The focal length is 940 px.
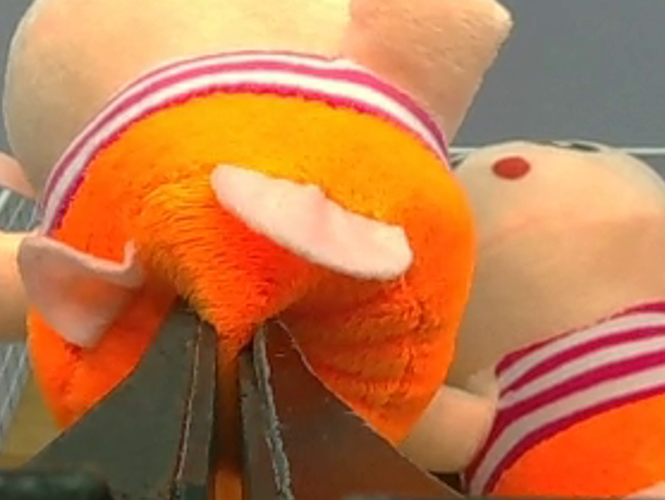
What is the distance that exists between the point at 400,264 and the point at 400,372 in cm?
2.4

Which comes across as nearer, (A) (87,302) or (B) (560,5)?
(A) (87,302)

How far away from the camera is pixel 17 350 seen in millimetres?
320

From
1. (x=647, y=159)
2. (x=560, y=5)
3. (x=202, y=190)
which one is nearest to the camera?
(x=202, y=190)

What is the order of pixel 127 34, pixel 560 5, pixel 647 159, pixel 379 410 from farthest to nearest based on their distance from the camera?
pixel 560 5, pixel 647 159, pixel 127 34, pixel 379 410

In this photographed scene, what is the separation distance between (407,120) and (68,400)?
71 mm

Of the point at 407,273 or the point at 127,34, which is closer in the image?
the point at 407,273

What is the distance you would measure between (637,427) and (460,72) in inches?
4.07

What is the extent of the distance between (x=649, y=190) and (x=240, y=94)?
17.0 centimetres

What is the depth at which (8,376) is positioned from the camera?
311 mm

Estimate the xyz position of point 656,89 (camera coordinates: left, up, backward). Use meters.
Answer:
(-0.232, 0.116, -0.699)

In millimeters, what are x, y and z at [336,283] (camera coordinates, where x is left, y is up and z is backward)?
(0, -5, -134)

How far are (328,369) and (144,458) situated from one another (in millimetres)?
62

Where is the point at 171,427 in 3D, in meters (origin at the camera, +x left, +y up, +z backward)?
(0.016, -0.017, -0.091)

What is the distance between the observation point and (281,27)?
177 mm

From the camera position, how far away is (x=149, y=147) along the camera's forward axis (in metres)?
0.14

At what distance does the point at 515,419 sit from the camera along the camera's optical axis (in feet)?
0.81

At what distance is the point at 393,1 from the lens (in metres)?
0.17

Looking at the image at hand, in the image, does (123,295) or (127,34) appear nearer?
(123,295)

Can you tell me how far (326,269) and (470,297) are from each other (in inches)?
5.83

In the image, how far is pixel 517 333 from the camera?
26.6 cm

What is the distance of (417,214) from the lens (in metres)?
0.14

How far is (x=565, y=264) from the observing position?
26.6cm
